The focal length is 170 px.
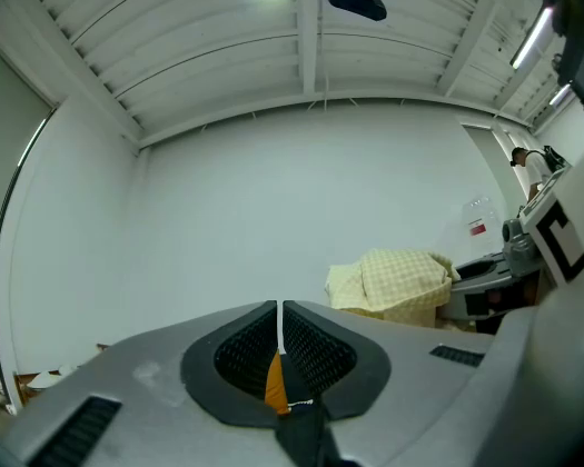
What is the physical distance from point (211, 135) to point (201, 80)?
21.20 inches

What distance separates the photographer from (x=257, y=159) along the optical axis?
1.317m

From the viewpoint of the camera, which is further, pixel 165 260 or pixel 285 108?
pixel 285 108

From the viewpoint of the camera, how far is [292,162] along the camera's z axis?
1309 mm

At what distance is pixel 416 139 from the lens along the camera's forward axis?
1.391m

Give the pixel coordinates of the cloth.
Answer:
(392, 282)

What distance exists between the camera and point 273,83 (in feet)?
4.118

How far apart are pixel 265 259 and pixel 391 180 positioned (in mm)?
1193

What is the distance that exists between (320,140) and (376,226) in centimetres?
87.2

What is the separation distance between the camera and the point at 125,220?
113.9 cm

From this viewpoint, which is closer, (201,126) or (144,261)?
(144,261)

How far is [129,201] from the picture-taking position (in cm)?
116.7

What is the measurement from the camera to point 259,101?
1260 mm

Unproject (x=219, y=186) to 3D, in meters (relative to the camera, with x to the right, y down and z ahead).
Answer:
(-0.590, -0.385, 1.258)

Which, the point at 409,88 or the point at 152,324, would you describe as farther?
the point at 409,88

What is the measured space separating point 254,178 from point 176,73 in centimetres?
122.2

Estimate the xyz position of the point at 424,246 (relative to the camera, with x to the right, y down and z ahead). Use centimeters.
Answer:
(102.9, 11.5, 114.9)

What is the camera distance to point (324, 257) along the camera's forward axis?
44.56 inches
